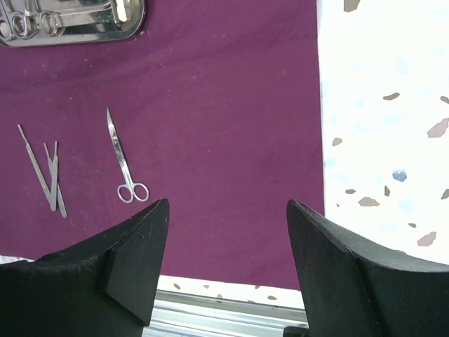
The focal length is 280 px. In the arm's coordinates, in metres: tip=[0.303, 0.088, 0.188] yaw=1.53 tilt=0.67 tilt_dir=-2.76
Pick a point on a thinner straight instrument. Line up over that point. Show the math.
Thinner straight instrument: pixel (35, 165)
Where the gripper would land: (277, 148)
Error right in the picture ≈ -0.382 m
Error up in the picture ≈ -0.049 m
Picture right, in the arm's axes = (cos(yaw), sin(yaw)) = (cos(1.53), sin(1.53)) = (0.041, 0.999)
Picture up, in the arm's axes = (-sin(yaw), cos(yaw)) = (-0.999, 0.041)
Move = error right × picture right + error up × picture up = -0.382 × (0.041, 0.999) + (-0.049) × (-0.999, 0.041) = (0.033, -0.384) m
Target = tip + move = (0.303, 0.088) + (0.033, -0.384) = (0.336, -0.296) m
Distance to move = √(0.033² + (-0.384)²) = 0.385 m
Lined up before moving (within 0.02 m)? 0.385 ≥ 0.02, so no
